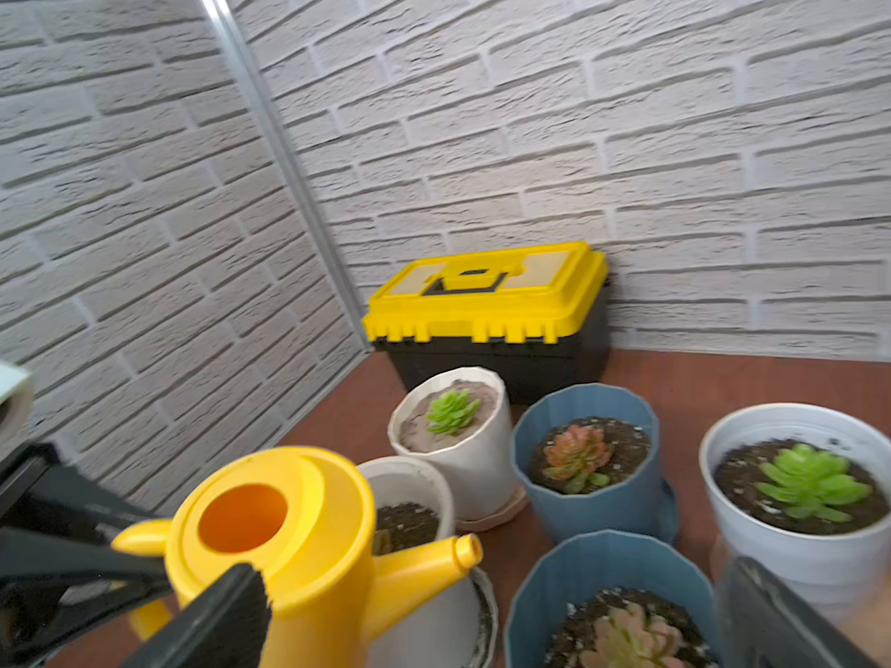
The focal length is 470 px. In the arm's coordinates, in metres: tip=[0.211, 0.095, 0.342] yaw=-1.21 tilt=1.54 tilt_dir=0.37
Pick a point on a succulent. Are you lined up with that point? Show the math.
Succulent: pixel (636, 666)
Where the gripper would land if lowered vertically: below the picture
Offset right in the picture ≈ 0.012 m
Offset up in the picture ≈ 0.100 m
Picture right, in the arm's axes = (cos(yaw), sin(yaw)) = (cos(-1.21), sin(-1.21)) = (0.353, -0.936)
Picture up, in the arm's axes = (-sin(yaw), cos(yaw)) = (0.936, 0.353)
Move = offset right × picture right + offset up × picture up = 0.012 × (0.353, -0.936) + 0.100 × (0.936, 0.353) = (0.098, 0.024) m
Goal = tip + move = (0.211, 0.095) + (0.098, 0.024) = (0.309, 0.119) m
Distance to move = √(0.098² + 0.024²) = 0.101 m
Lined up (within 0.02 m)? 0.101 ≥ 0.02, so no
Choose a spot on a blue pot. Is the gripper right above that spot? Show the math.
Blue pot: pixel (594, 562)
Where the gripper would land if lowered vertically: below the picture
Offset right in the picture ≈ -0.001 m
Offset up in the picture ≈ 0.175 m
Picture right, in the arm's axes = (cos(yaw), sin(yaw)) = (cos(-1.21), sin(-1.21)) = (0.353, -0.936)
Picture up, in the arm's axes = (-sin(yaw), cos(yaw)) = (0.936, 0.353)
Move = offset right × picture right + offset up × picture up = -0.001 × (0.353, -0.936) + 0.175 × (0.936, 0.353) = (0.163, 0.063) m
Goal = tip + move = (0.211, 0.095) + (0.163, 0.063) = (0.374, 0.158) m
Distance to move = √(0.163² + 0.063²) = 0.175 m
Lined up (within 0.02 m)? 0.175 ≥ 0.02, so no
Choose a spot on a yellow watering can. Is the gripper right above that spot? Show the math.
Yellow watering can: pixel (283, 513)
Where the gripper would land if lowered vertically: below the picture
Offset right in the picture ≈ -0.119 m
Offset up in the picture ≈ 0.092 m
Picture right, in the arm's axes = (cos(yaw), sin(yaw)) = (cos(-1.21), sin(-1.21)) = (0.353, -0.936)
Picture up, in the arm's axes = (-sin(yaw), cos(yaw)) = (0.936, 0.353)
Move = offset right × picture right + offset up × picture up = -0.119 × (0.353, -0.936) + 0.092 × (0.936, 0.353) = (0.044, 0.144) m
Goal = tip + move = (0.211, 0.095) + (0.044, 0.144) = (0.255, 0.239) m
Distance to move = √(0.044² + 0.144²) = 0.151 m
Lined up (within 0.02 m)? 0.151 ≥ 0.02, so no
